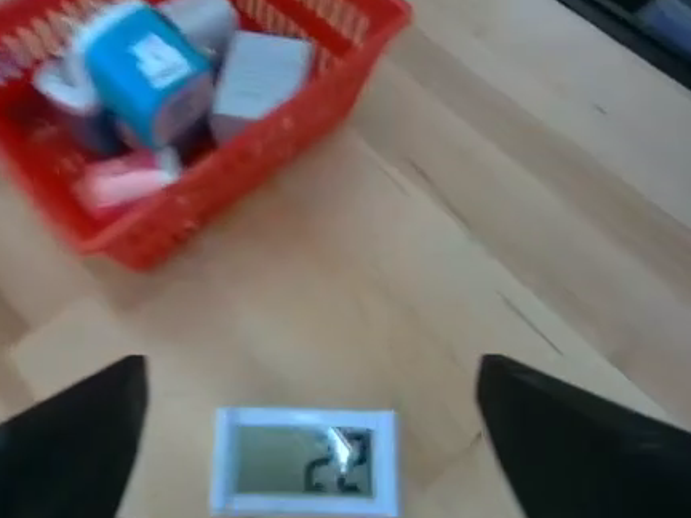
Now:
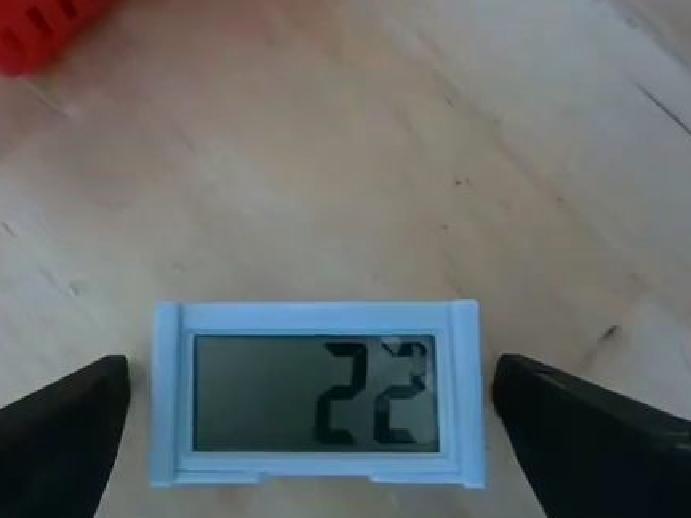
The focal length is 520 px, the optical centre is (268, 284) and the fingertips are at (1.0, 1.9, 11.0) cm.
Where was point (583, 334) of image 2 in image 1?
[464, 435]
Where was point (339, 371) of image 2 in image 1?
[319, 450]
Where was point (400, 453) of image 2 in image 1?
[352, 496]
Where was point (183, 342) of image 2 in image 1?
[232, 430]
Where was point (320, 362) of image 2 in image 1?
[309, 444]
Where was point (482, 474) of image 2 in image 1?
[397, 509]
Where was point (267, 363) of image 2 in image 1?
[279, 443]
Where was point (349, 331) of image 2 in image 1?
[325, 427]
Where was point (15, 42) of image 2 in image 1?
[143, 254]
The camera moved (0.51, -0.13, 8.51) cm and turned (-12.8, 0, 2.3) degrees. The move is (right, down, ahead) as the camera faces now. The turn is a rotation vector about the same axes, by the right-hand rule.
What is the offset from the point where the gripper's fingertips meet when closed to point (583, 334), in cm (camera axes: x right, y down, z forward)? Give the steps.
In image 1: (464, 435)
Lens distortion: small
With the camera's turn undone = (464, 435) rotated by (12.8, 0, -2.3) degrees = (460, 307)
Shift in x = 460 - 583 = -123 px
Pixels from centre = 460 - 268 = 192 px
Depth = (focal length * move right - pixels from centre * move ahead) / shift = (520 * 0.51 - 192 * 8.51) / (-123) = (265.2 - 1633.92) / (-123) = -1368.72 / (-123) = 11.1 cm
Right of the camera = (x - centre x) * depth / focal length = (583 - 268) * 11.1 / 520 = 6.7 cm
Down from the camera = (y - centre y) * depth / focal length = (334 - 284) * 11.1 / 520 = 1.1 cm
From the fingertips = (right, down, depth) - fingertips = (6.7, 1.1, 11.1) - (1.0, 1.9, 11.0) = (5.7, -0.8, 0.1) cm
Would closing now pinch that exact spot? no
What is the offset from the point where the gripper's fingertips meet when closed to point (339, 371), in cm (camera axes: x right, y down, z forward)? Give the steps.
In image 1: (319, 450)
Lens distortion: small
With the camera's turn undone = (319, 450) rotated by (12.8, 0, -2.3) degrees = (321, 327)
Shift in y = 327 - 371 = -44 px
Pixels from centre = 327 - 284 = 43 px
Depth = (focal length * move down - pixels from centre * move ahead) / shift = (520 * (-0.13) - 43 * 8.51) / (-44) = (-67.6 - 365.93) / (-44) = -433.53 / (-44) = 9.9 cm
Right of the camera = (x - centre x) * depth / focal length = (339 - 268) * 9.9 / 520 = 1.4 cm
Down from the camera = (y - centre y) * depth / focal length = (371 - 284) * 9.9 / 520 = 1.7 cm
From the fingertips = (right, down, depth) - fingertips = (1.4, 1.7, 9.9) - (1.0, 1.9, 11.0) = (0.4, -0.2, -1.1) cm
Would closing now pinch that exact spot? yes
